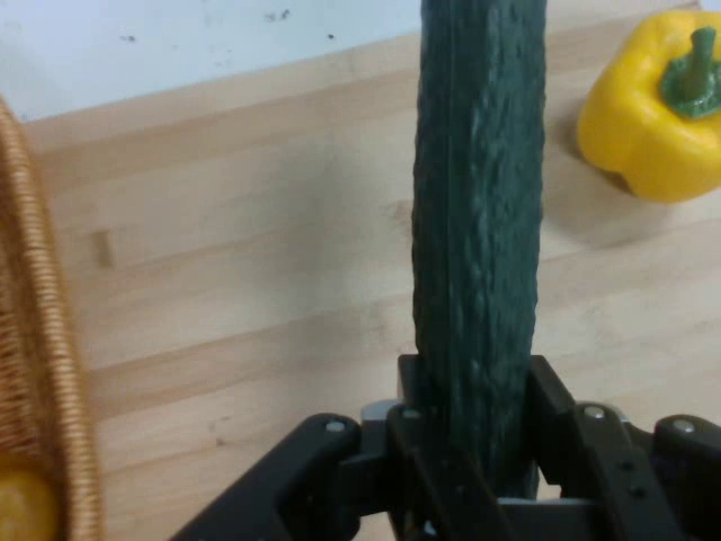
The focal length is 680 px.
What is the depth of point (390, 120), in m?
0.355
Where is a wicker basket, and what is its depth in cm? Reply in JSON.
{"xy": [35, 339], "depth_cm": 29.0}
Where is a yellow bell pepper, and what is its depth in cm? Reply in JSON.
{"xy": [652, 107], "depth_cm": 28.0}
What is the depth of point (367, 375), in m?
0.325
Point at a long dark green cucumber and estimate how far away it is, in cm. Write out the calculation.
Position in the image: (479, 225)
Edge pixels: (413, 237), (539, 242)
Apparent size = √((539 - 413)² + (242 - 237)²) = 126 px
True size ≈ 2.9 cm
Depth = focal length × true size / apparent size = 680 × 2.9 / 126 = 15.7 cm
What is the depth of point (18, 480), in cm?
27.6
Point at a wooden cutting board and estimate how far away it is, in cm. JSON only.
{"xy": [249, 259], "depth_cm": 33.8}
